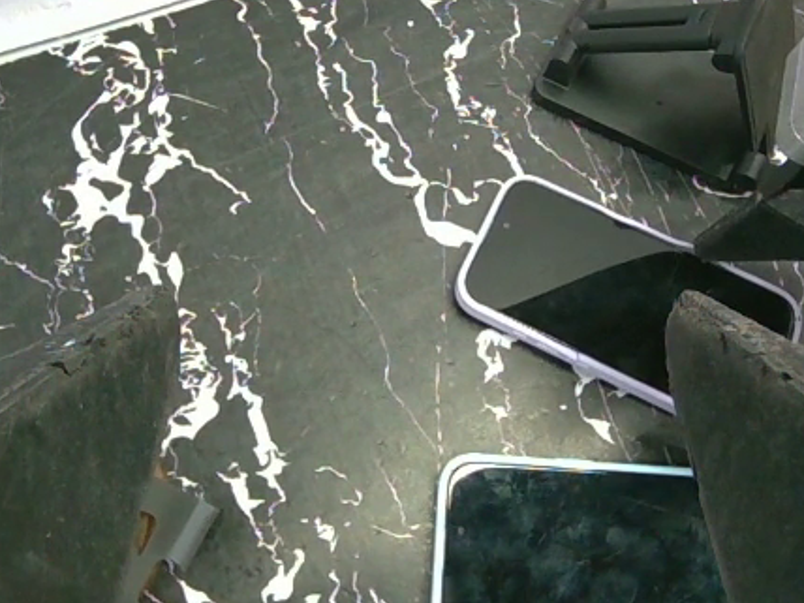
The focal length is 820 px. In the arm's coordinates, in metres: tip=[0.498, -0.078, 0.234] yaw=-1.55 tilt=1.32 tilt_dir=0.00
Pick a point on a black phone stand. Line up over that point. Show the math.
Black phone stand: pixel (662, 74)
Going straight down, the gripper lands at: (392, 469)
Error right in the picture: about 0.137 m
Error up in the picture: about 0.200 m
Picture right, in the arm's axes = (cos(yaw), sin(yaw)) = (cos(-1.55), sin(-1.55)) = (0.021, -1.000)
Picture up, in the arm's axes = (-sin(yaw), cos(yaw)) = (1.000, 0.021)
Move = error right * picture right + error up * picture up = 0.137 * (0.021, -1.000) + 0.200 * (1.000, 0.021) = (0.203, -0.133) m
New position = tip + move = (0.498, -0.078) + (0.203, -0.133) = (0.701, -0.211) m
Length of the move = sqrt(0.203^2 + (-0.133)^2) = 0.243 m
Lined up already (within 0.02 m)? 0.243 >= 0.02, so no
